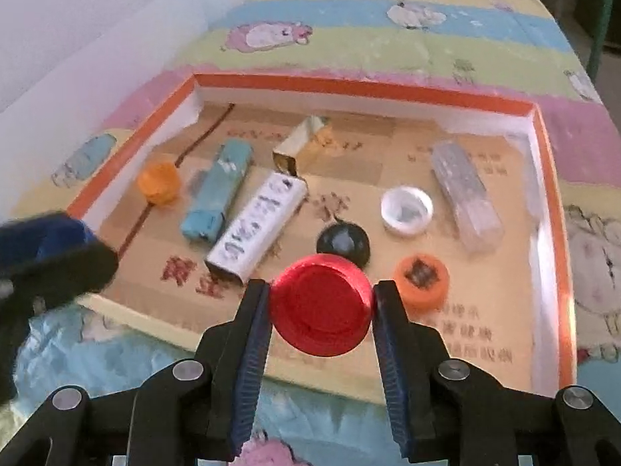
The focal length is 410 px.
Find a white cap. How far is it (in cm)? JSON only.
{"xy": [405, 211], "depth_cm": 23.8}
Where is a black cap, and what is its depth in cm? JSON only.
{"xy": [342, 242], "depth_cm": 22.0}
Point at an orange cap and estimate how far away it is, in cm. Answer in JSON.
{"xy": [157, 181], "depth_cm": 26.9}
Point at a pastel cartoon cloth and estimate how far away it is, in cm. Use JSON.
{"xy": [399, 22], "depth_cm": 49.8}
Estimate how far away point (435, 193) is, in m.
0.260
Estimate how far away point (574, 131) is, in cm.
30.6
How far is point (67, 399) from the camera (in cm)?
6.3
